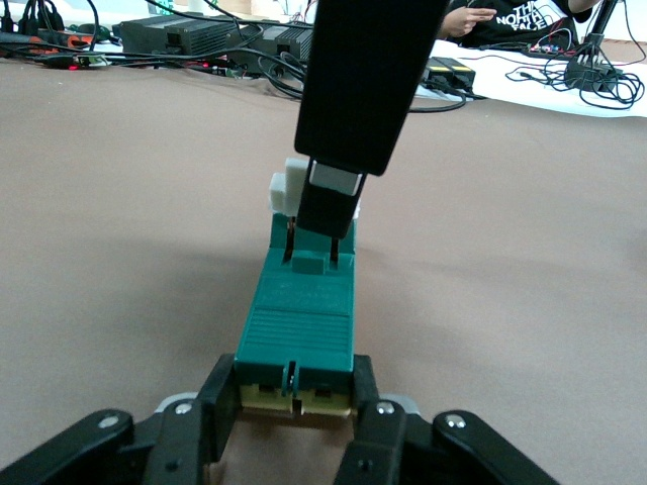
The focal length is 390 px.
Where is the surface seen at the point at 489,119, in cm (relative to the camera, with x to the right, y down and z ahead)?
(21.1, -16.5, 50.5)

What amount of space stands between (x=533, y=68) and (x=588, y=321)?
83.3cm

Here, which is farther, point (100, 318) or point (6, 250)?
point (6, 250)

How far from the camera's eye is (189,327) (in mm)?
188

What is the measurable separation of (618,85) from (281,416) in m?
0.84

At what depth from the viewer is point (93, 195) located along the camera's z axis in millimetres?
284

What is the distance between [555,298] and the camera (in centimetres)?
22.3

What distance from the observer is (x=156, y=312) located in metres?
0.19

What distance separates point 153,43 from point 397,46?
67.2 centimetres

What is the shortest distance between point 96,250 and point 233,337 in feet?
0.37

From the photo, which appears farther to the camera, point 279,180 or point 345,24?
point 279,180

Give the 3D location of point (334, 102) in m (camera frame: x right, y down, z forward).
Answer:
(0.002, -0.047, 0.128)

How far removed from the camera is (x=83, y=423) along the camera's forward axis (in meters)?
0.11

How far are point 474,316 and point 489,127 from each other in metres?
0.35

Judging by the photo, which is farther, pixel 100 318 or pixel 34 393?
pixel 100 318

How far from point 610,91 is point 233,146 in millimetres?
686

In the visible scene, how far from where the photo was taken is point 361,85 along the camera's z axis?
0.12 meters

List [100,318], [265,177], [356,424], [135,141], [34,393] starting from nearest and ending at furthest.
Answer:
[356,424]
[34,393]
[100,318]
[265,177]
[135,141]

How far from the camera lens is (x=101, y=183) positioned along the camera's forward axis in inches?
11.77

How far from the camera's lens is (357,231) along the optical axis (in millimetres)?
267

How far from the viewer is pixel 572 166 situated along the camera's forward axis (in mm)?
394

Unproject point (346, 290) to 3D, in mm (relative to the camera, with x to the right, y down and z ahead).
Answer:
(9, 19, 171)

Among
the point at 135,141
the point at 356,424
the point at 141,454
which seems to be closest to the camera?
the point at 141,454
